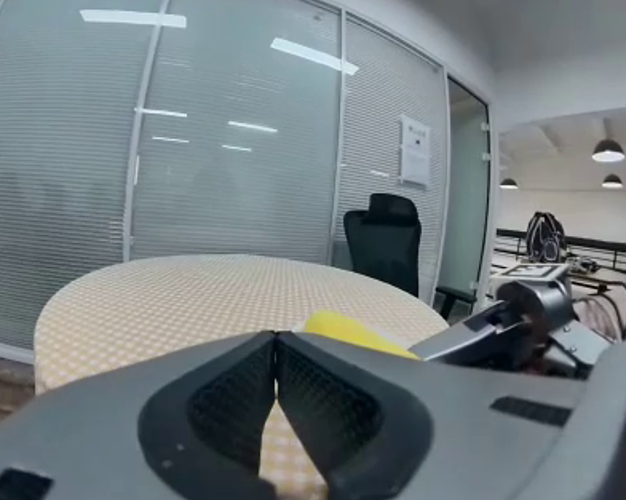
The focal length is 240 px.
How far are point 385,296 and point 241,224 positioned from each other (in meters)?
0.742

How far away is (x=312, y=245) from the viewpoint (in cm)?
135.2

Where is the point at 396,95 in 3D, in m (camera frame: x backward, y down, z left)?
(-1.462, -1.040, -0.620)

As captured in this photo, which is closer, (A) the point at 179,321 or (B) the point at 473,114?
(A) the point at 179,321

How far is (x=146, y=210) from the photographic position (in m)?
0.911

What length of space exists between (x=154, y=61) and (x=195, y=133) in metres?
0.431

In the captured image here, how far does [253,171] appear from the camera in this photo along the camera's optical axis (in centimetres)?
111.5

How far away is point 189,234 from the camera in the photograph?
102.9 centimetres

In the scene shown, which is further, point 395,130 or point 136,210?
point 395,130

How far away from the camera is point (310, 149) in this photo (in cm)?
123.6

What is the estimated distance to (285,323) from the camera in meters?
0.497

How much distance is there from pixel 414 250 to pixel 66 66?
2076 mm

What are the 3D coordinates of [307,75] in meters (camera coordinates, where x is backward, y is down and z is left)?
(-1.144, -0.963, -0.003)

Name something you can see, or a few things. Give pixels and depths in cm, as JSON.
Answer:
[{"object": "corn", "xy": [358, 333], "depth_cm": 16.6}]

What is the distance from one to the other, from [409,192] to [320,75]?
97.2 centimetres

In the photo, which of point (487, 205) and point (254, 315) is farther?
point (487, 205)

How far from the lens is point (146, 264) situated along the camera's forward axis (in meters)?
0.699

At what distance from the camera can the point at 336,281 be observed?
0.844m
